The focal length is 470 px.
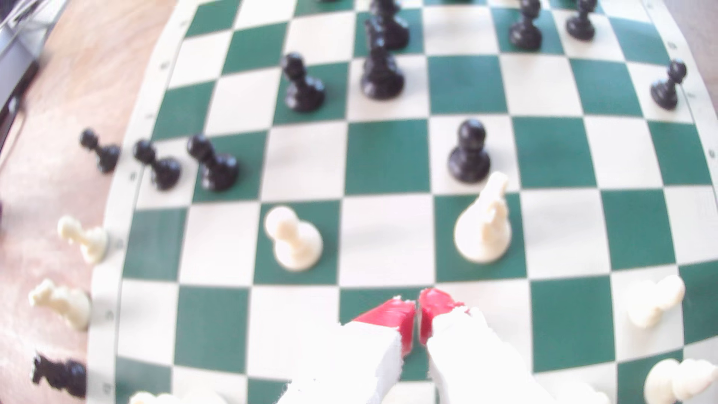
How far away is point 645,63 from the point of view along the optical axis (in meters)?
0.202

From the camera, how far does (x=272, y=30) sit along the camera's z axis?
9.46 inches

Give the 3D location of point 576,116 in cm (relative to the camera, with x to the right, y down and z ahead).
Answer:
(9.3, -4.4, 19.4)

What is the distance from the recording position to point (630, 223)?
170mm

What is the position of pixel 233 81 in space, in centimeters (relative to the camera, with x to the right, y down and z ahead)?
(-7.7, -7.0, 22.9)

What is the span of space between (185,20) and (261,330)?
0.214m

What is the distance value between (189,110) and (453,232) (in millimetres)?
152

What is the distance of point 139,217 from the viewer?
0.671ft

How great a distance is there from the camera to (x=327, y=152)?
0.665 ft

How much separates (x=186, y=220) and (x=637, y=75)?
24.1 centimetres

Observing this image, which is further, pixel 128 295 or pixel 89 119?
pixel 89 119

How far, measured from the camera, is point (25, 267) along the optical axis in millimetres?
207

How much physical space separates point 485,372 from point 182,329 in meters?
0.143

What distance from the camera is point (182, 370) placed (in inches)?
6.71

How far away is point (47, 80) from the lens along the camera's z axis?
278mm

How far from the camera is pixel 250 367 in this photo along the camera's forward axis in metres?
0.168

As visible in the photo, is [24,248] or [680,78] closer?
[680,78]

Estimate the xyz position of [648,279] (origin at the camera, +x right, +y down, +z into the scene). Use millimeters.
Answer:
(113, 28, 159)

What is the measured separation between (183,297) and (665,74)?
272mm

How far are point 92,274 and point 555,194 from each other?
0.229m

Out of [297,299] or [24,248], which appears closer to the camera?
[297,299]
